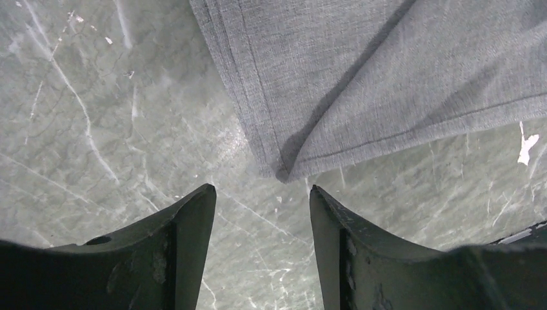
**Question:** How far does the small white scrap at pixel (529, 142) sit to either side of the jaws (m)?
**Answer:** 0.219 to the right

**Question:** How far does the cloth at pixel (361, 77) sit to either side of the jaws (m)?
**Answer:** 0.062 to the right

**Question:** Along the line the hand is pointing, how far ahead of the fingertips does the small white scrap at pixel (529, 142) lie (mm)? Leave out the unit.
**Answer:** 76

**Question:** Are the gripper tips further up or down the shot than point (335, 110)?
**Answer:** down

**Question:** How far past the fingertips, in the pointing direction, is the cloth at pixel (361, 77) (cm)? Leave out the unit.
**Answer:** 7.1

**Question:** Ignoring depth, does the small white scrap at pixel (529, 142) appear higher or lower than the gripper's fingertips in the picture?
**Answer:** higher

